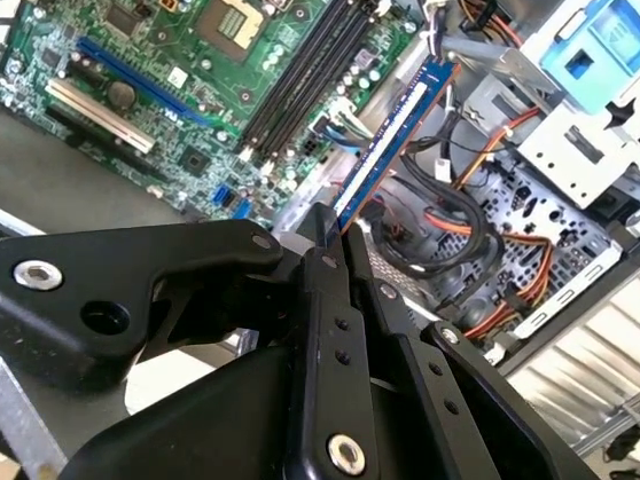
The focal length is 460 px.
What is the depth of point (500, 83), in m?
0.33
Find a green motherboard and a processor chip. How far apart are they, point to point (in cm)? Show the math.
Green motherboard: at (257, 71), depth: about 35.8 cm
Processor chip: at (228, 23), depth: about 34.1 cm
Offset across the image: about 3.6 cm
Depth offset = 35.8 - 34.1 = 1.7 cm
Straight-line distance = sqrt(offset across the image^2 + depth offset^2) = sqrt(3.6^2 + 1.7^2) = 4.0 cm
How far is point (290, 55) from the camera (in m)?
0.35
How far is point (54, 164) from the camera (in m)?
0.34
